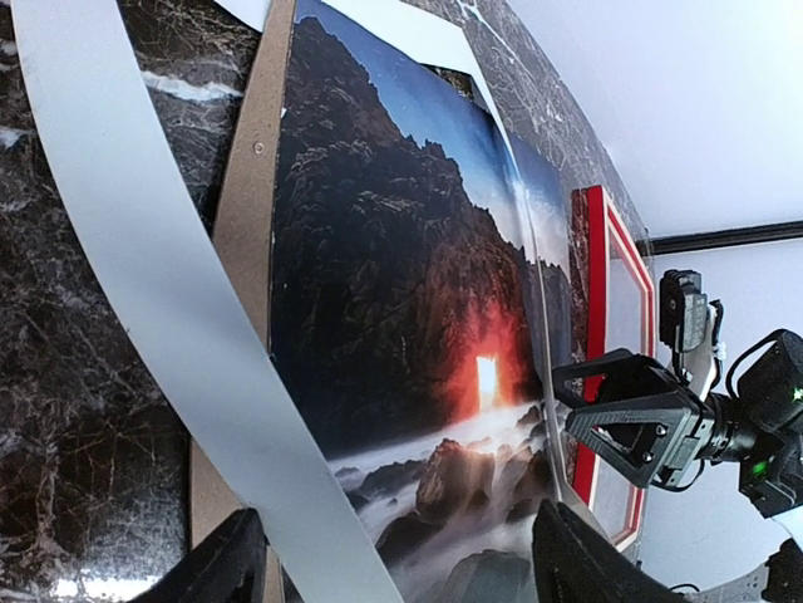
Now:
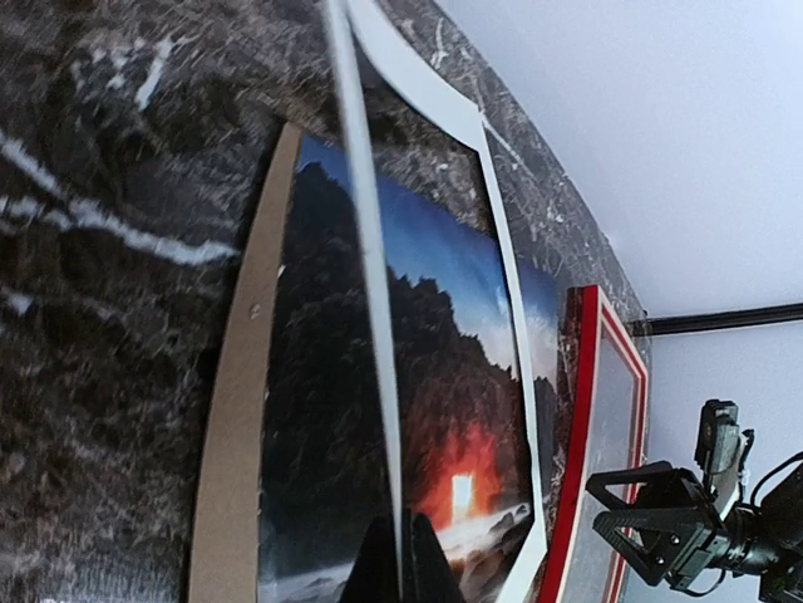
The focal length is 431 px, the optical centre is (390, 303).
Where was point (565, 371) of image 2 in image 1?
[577, 266]
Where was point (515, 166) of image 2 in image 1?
[511, 60]
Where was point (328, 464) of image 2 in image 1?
[346, 322]
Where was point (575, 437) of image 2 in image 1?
[592, 337]
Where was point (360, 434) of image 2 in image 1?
[379, 292]
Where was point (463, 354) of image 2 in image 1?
[476, 226]
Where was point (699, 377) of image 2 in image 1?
hidden
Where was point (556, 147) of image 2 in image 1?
[549, 53]
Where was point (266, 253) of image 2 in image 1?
[268, 92]
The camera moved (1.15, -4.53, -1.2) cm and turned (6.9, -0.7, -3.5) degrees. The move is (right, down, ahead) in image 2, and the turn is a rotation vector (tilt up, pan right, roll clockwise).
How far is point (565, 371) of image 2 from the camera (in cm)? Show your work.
In image 1: (577, 266)
Lens distortion: too large to triangulate
Depth by eye ≈ 41.2 cm
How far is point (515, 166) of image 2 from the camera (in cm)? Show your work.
In image 1: (511, 60)
Lens distortion: too large to triangulate
Depth by eye ≈ 37.8 cm
